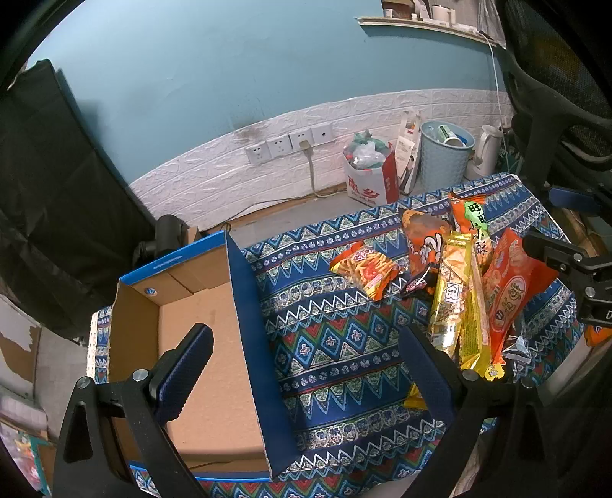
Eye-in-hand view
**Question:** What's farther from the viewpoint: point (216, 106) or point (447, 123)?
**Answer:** Point (447, 123).

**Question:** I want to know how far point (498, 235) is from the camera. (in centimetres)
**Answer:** 34.3 cm.

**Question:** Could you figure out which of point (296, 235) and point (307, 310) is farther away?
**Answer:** Point (296, 235).

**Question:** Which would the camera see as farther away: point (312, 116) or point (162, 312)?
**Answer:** Point (312, 116).

